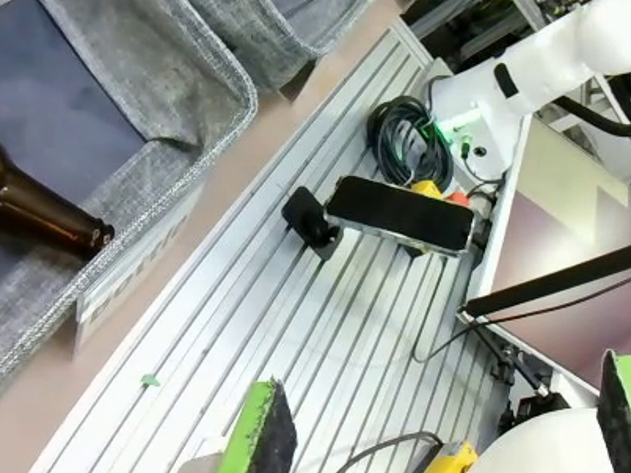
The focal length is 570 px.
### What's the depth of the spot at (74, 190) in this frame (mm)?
352 mm

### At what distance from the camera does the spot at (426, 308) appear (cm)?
80.4 cm

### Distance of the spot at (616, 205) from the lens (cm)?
110.3 cm

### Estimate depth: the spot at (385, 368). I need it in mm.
707 mm

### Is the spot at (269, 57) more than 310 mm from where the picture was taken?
Yes

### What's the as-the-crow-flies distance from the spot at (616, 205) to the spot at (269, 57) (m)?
0.961 m

